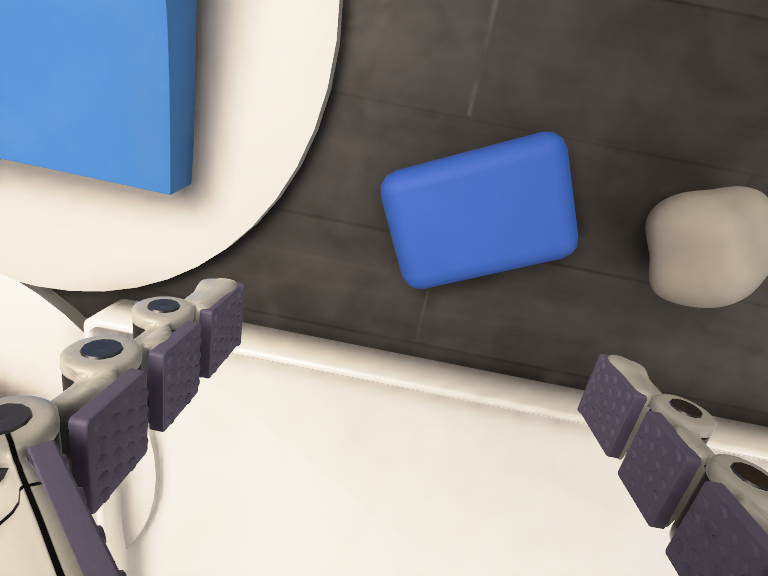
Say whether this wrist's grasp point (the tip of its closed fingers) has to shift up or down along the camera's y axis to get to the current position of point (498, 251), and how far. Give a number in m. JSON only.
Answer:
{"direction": "up", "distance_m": 0.045}

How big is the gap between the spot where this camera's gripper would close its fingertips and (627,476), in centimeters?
6.9

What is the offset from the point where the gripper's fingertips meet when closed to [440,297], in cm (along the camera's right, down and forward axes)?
(3.5, -1.2, 21.0)

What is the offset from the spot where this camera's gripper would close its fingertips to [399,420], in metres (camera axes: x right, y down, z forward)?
(0.003, 0.099, 0.248)

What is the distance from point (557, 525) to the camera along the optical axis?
0.42 metres

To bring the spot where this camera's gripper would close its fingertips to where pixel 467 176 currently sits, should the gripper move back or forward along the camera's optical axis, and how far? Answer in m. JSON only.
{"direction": "forward", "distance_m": 0.147}

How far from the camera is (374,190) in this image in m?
0.33

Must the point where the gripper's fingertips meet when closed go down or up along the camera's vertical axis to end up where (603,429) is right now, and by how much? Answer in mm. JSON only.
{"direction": "down", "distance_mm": 23}

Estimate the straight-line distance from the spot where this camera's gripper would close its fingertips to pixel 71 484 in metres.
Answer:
0.10

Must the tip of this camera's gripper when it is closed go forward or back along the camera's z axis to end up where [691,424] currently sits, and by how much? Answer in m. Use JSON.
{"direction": "back", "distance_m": 0.036}

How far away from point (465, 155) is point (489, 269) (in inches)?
3.19

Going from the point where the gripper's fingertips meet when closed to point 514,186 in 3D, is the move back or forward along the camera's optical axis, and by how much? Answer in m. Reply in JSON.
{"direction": "forward", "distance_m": 0.147}

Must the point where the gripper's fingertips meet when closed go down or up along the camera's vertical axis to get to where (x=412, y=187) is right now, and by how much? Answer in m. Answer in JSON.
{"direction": "up", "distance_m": 0.088}

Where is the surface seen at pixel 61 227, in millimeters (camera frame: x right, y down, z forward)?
(-249, -47, 342)

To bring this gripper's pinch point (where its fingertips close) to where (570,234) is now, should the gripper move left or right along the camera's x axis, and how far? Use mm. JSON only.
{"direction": "right", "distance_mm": 117}

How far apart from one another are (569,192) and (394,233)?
0.398ft

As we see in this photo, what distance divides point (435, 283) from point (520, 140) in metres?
0.11

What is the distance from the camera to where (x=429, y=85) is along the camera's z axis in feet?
1.00

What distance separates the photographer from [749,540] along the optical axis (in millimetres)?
82

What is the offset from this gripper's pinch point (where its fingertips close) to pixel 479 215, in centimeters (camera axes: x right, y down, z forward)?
(5.5, -6.9, 15.5)
